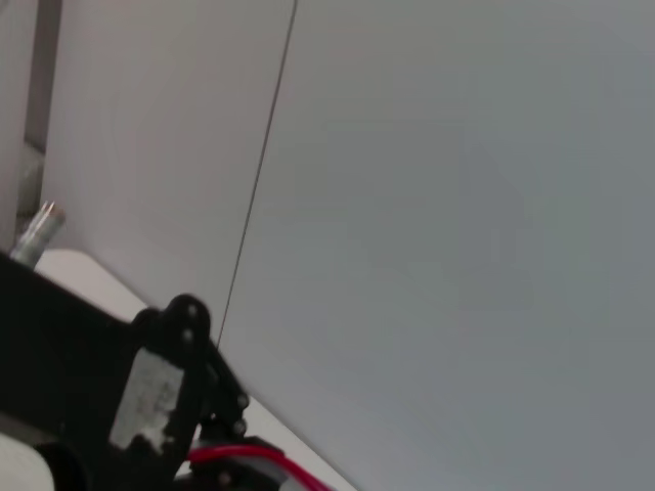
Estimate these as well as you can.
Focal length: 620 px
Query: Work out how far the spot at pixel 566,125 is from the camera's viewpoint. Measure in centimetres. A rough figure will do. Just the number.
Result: 42
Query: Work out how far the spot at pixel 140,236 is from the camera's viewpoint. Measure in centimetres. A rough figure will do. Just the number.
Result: 81
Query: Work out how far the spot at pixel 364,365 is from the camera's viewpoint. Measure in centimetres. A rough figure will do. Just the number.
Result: 57
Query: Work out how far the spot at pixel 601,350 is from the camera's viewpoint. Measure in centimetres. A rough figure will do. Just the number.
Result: 41
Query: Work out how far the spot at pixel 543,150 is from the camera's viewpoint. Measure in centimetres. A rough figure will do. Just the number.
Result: 43
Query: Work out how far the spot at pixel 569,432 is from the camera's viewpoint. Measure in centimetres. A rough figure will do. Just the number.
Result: 44
